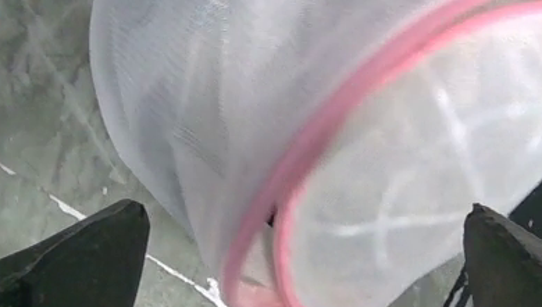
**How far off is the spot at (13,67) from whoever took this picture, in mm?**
256 mm

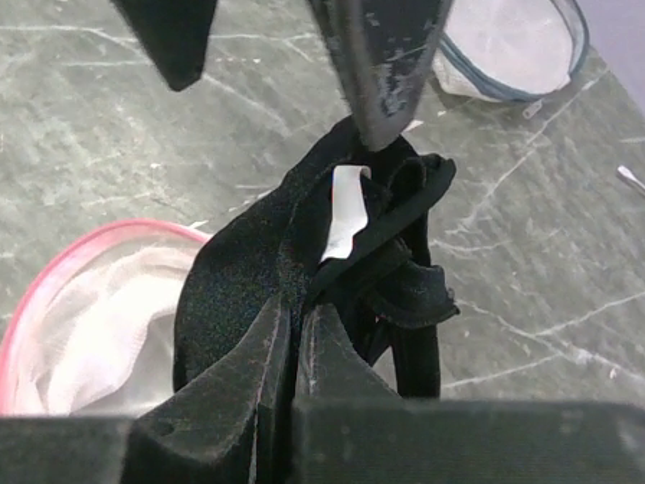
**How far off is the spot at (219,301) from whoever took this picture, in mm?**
176 mm

